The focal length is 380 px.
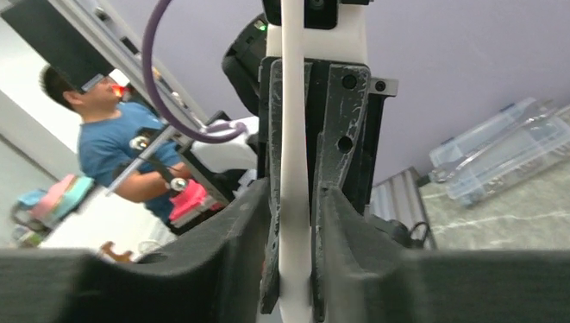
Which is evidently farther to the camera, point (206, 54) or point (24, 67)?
point (24, 67)

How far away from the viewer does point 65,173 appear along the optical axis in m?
3.166

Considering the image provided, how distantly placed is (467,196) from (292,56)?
1.781 feet

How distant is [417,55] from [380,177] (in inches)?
10.61

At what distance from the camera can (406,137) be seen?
2.378 ft

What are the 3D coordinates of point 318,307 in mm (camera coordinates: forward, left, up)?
(162, -15, -62)

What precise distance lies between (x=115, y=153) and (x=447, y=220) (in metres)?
1.129

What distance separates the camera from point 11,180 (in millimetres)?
2952

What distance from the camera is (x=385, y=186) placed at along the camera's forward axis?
0.784 meters

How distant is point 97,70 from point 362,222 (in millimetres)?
899

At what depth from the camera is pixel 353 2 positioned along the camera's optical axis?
0.194m

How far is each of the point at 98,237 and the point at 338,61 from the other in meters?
2.956

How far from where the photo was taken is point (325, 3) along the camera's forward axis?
0.190 metres

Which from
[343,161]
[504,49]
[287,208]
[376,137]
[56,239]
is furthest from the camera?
[56,239]

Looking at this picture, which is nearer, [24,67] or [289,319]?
[289,319]

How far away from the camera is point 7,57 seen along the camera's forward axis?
117.89 inches

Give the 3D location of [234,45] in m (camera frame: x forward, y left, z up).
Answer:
(0.279, 0.037, 0.087)

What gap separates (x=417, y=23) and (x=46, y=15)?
76.2 cm

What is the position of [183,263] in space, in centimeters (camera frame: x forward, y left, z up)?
(7.3, 1.9, -1.9)

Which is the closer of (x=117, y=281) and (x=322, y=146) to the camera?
(x=117, y=281)

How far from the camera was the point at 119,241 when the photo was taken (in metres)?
2.887

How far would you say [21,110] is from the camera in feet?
9.573

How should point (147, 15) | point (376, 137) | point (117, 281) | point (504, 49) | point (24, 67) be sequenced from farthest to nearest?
point (24, 67), point (147, 15), point (504, 49), point (376, 137), point (117, 281)
